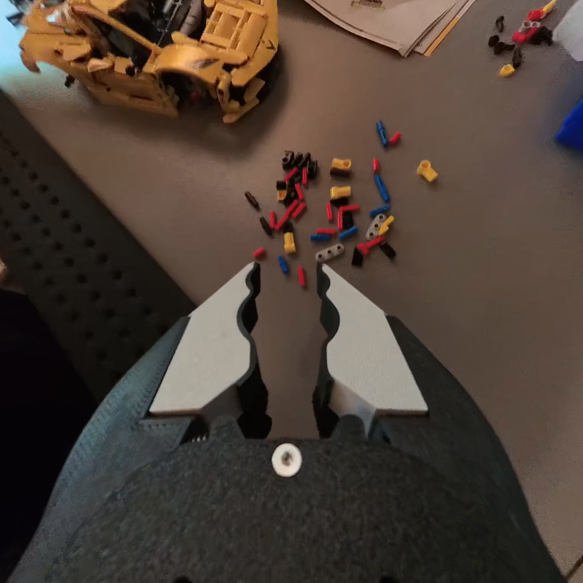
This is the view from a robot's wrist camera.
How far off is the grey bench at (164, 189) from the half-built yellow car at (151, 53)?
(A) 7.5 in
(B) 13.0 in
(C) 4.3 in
(C)
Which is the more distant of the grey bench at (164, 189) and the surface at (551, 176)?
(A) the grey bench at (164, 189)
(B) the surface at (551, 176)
(A)
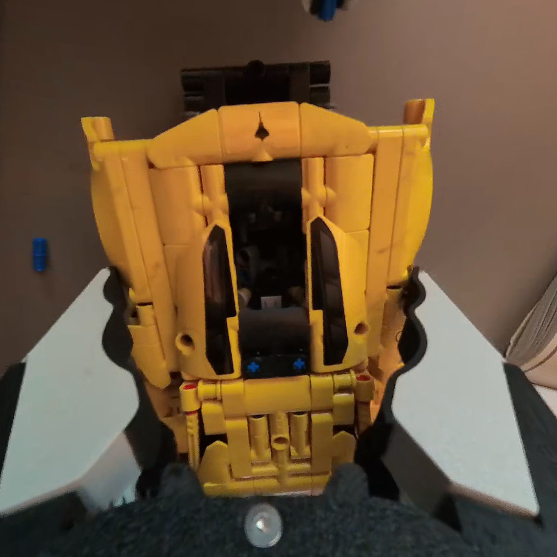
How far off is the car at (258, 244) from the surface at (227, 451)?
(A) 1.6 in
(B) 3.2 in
(B)
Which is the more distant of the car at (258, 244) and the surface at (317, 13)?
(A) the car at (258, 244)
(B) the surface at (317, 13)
(A)
